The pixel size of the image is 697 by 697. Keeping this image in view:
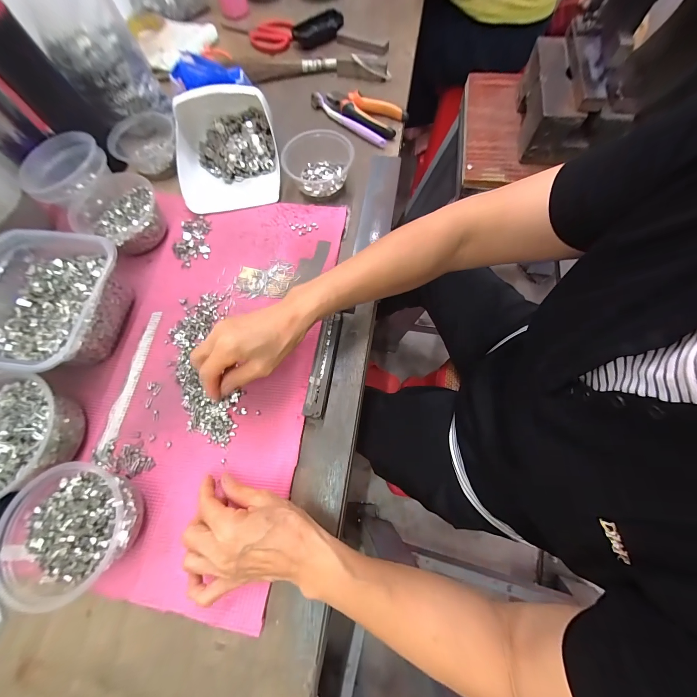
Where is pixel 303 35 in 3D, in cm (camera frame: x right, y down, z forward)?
(-9.3, -65.3, 61.0)

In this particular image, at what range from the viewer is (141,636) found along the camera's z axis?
294 mm

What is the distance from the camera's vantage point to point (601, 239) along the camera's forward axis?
0.233 meters

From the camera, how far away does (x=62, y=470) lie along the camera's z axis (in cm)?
28.3

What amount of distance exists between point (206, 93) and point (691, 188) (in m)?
0.560

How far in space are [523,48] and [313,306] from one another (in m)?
1.346

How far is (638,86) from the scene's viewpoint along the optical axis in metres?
0.435

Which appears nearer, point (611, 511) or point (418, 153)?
point (611, 511)

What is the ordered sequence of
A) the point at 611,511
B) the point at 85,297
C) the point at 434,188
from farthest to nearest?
the point at 434,188
the point at 85,297
the point at 611,511

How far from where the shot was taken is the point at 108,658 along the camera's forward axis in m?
0.288

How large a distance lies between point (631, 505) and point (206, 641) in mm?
385

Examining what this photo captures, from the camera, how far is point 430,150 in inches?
48.65

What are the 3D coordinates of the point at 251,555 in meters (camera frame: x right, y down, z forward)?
(-0.083, 0.177, 0.251)

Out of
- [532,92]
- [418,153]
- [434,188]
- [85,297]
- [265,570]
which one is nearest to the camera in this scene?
[265,570]

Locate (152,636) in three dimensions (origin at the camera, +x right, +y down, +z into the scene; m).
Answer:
(-0.196, 0.288, 0.292)

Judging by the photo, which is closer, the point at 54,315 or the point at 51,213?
the point at 54,315

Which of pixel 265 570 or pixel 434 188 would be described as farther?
pixel 434 188

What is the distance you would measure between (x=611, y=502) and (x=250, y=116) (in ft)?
2.147

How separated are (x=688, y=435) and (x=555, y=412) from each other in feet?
0.333

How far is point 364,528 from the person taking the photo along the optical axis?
2.941ft

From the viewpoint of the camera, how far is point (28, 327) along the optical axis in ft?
1.237

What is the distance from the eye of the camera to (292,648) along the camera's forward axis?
0.284 meters

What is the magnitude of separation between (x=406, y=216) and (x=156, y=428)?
91.2 cm
